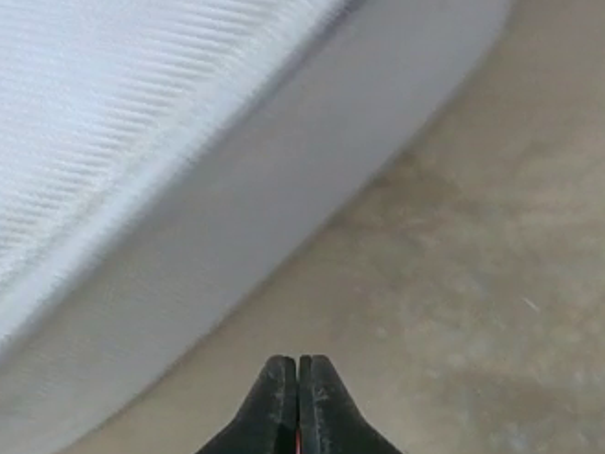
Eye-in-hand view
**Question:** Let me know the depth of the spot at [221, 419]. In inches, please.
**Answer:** 8.4

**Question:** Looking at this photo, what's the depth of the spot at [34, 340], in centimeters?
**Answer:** 13.6

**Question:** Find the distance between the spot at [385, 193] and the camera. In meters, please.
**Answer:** 0.213

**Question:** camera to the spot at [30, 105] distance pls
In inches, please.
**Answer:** 5.3

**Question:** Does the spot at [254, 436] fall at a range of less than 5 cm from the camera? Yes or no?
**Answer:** No

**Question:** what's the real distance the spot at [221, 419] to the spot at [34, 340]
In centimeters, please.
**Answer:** 8.7

